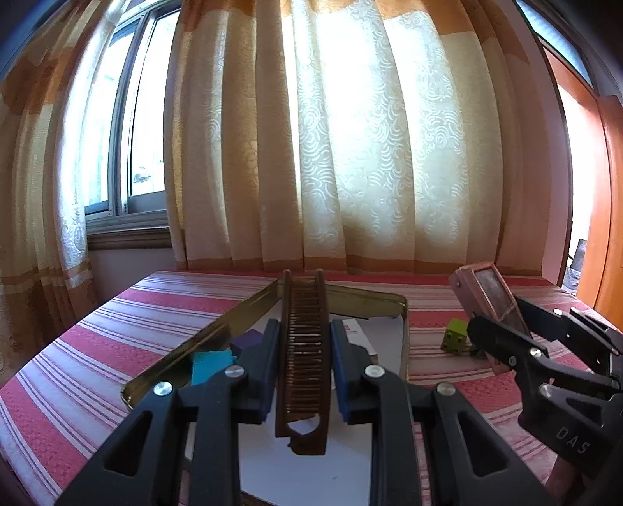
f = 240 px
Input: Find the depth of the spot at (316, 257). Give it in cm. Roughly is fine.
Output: 51
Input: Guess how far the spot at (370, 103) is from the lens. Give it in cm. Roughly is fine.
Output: 40
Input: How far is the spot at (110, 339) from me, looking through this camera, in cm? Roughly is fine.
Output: 25
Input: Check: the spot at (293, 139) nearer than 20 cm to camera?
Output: no
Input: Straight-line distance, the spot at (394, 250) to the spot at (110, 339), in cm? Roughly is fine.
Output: 56
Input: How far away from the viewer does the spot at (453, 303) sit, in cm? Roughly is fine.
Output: 38
